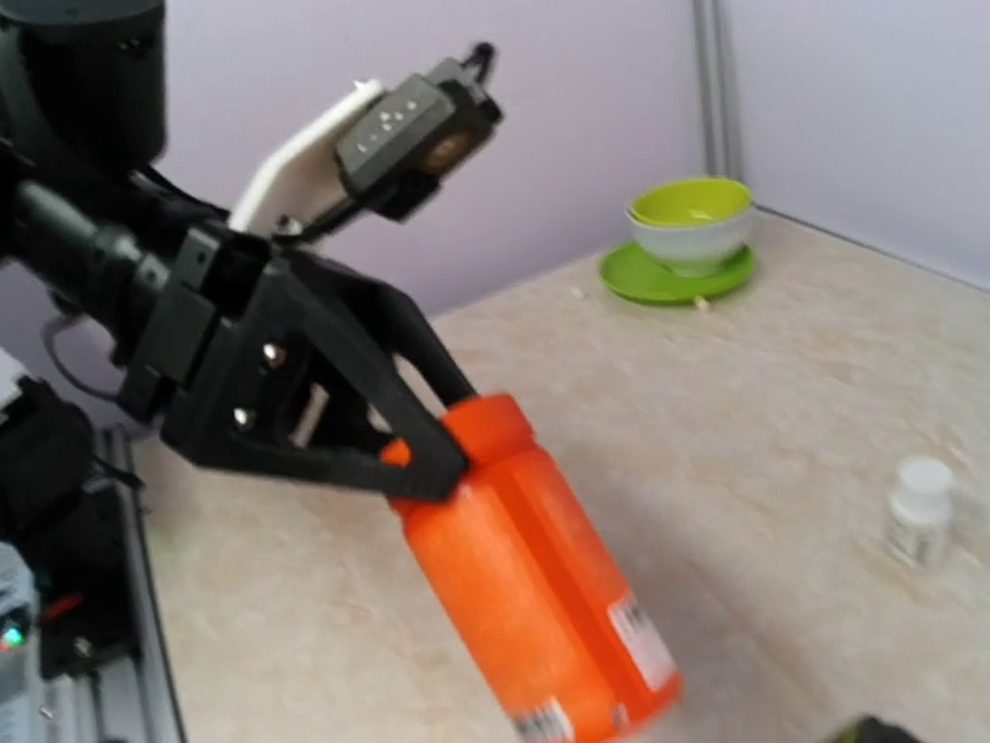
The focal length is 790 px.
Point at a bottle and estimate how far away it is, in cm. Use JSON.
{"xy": [576, 664], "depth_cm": 20.6}
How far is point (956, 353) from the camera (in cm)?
56.1
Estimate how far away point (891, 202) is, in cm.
72.9
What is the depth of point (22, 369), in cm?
45.5
